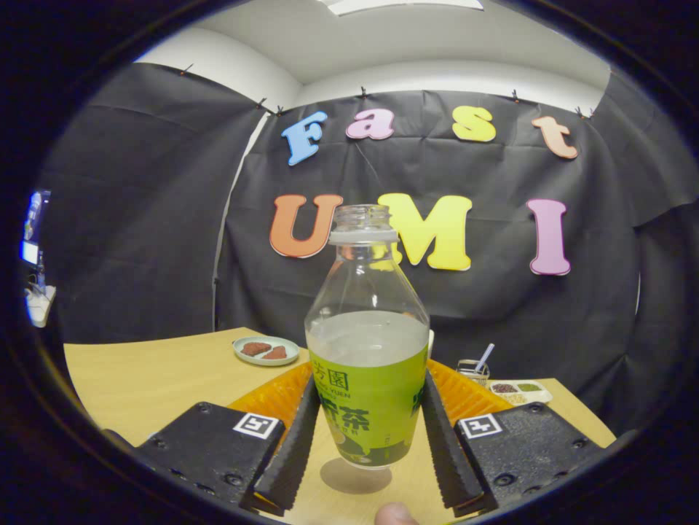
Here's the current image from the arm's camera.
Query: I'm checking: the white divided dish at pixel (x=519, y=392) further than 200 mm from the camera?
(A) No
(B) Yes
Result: (B)
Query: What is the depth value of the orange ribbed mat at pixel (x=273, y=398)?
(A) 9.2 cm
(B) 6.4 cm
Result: (A)
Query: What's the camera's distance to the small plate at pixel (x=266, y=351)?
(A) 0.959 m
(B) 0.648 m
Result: (B)
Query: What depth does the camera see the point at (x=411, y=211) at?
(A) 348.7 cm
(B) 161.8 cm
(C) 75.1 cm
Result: (C)
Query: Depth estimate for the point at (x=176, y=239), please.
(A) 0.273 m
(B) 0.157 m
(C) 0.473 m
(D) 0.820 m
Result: (D)
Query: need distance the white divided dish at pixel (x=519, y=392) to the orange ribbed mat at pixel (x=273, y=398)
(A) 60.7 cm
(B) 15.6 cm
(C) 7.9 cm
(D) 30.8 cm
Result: (A)
